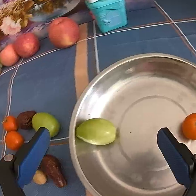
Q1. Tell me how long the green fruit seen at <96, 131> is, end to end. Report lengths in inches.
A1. about 2.2 in

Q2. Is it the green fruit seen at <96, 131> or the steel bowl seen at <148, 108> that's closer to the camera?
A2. the green fruit

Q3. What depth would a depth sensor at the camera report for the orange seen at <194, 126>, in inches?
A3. about 5.5 in

